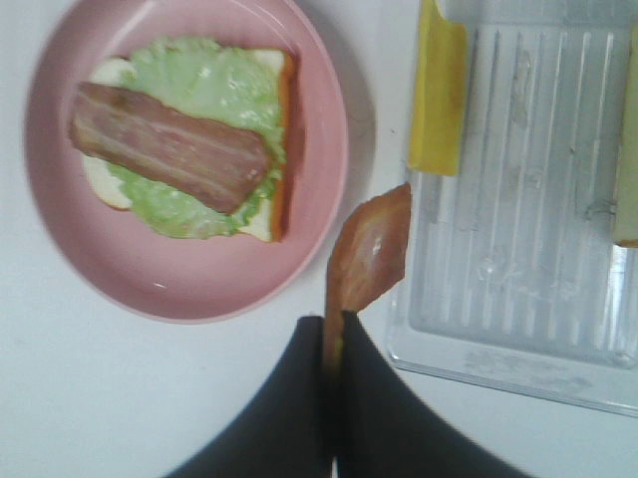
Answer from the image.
Where along the depth axis is the bacon strip seen at <215, 161>, counting from the camera? 27.9 cm
Depth reading at the plate seen at <162, 278>? 31.5 cm
The bacon strip seen at <215, 161> width? 4.1 cm
Give an estimate of the distance between the bread slice seen at <264, 226> and the sandwich seen at <177, 126>. 7.5 cm
